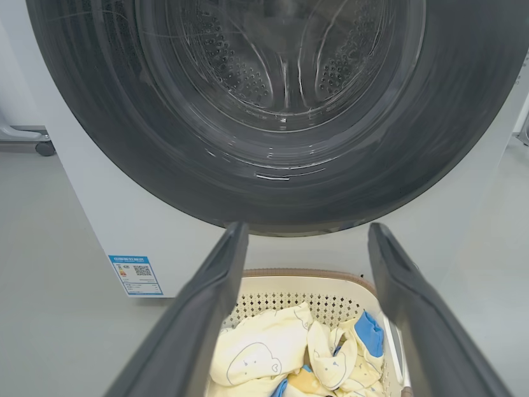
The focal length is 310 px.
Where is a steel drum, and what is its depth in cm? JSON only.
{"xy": [243, 72], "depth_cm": 39.3}
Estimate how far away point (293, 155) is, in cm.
42.1
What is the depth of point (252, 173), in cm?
39.7
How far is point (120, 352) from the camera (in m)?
0.512
